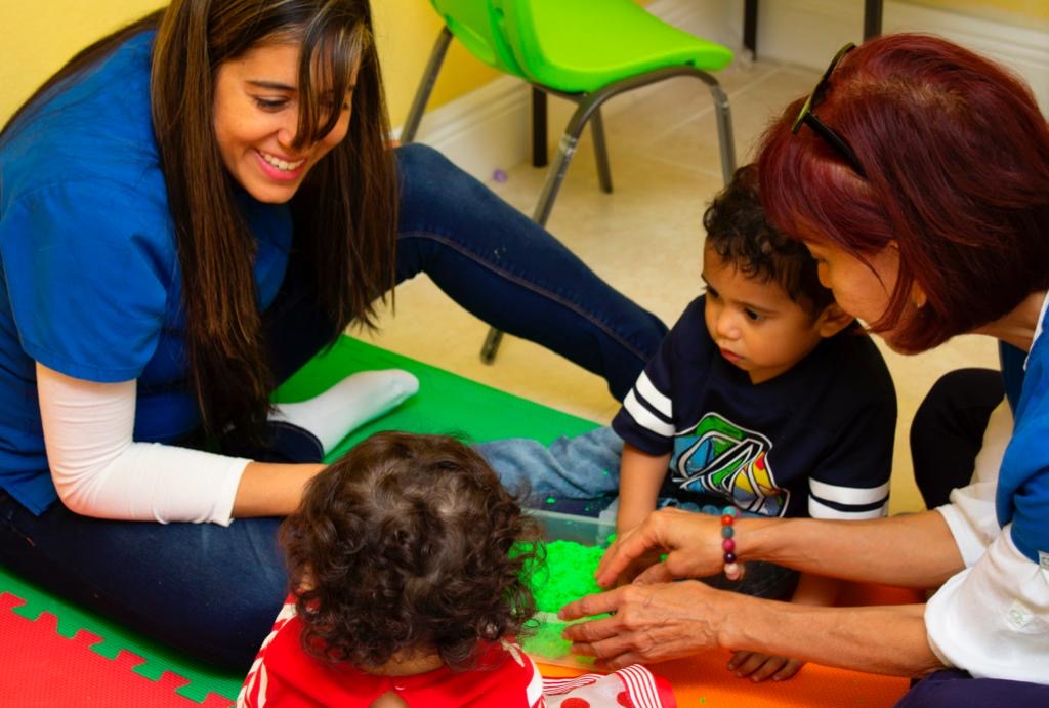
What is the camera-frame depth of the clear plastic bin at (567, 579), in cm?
162.2
